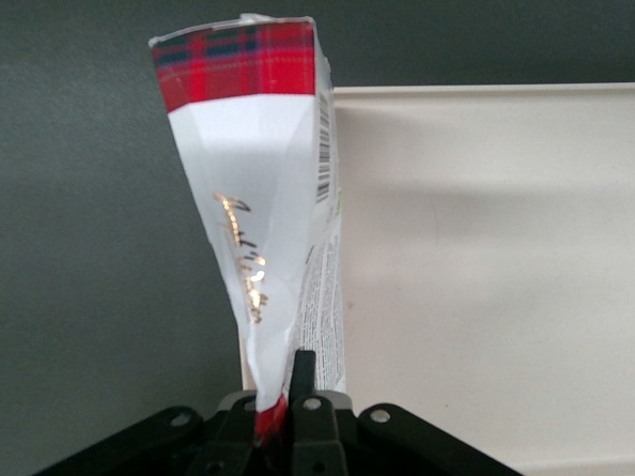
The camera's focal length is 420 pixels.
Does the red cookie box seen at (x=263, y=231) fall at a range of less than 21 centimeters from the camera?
Yes
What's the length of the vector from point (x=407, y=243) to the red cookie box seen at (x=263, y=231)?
16.3 centimeters
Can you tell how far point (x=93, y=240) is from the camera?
24.7 centimeters
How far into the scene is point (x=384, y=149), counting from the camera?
24.4 centimeters
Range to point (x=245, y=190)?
10.7 centimeters
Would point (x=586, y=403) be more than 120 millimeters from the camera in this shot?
Yes
